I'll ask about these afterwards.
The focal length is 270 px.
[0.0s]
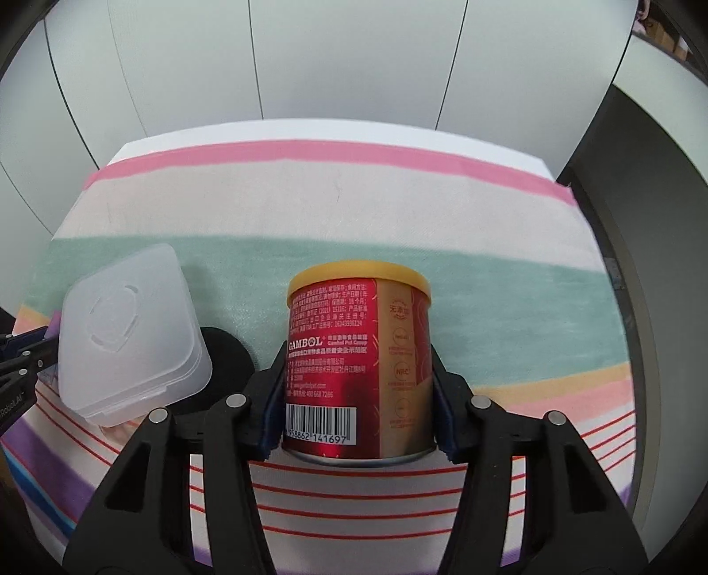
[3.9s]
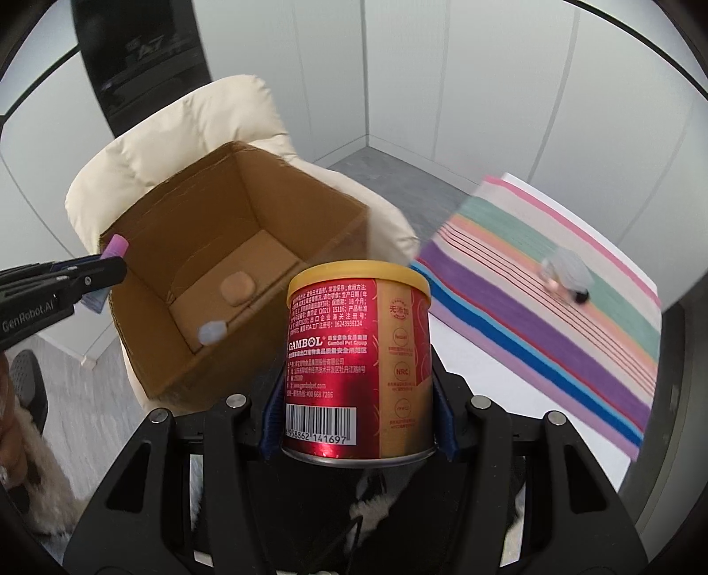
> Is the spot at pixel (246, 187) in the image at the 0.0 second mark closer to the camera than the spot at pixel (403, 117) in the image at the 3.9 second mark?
yes
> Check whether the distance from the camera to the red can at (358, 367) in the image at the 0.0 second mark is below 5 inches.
yes
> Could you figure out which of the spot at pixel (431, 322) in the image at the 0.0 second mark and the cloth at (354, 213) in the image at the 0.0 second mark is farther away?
the cloth at (354, 213) in the image at the 0.0 second mark
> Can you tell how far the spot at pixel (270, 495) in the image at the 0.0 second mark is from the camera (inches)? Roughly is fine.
4 inches
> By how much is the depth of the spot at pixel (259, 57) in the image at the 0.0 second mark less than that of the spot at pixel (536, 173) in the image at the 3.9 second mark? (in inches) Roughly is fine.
15 inches
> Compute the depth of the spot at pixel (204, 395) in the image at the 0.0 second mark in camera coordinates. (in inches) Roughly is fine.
4 inches
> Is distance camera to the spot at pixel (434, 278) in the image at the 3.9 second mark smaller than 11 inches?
no
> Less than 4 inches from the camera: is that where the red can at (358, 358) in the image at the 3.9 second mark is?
yes
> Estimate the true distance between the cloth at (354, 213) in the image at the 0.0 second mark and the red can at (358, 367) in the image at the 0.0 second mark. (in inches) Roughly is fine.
4 inches
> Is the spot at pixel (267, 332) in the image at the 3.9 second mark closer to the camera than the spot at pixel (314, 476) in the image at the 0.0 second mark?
no
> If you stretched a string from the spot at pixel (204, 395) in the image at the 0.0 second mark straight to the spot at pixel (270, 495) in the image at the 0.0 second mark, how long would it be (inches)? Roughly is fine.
2 inches
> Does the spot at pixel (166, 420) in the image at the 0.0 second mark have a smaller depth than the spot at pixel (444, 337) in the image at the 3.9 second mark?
yes
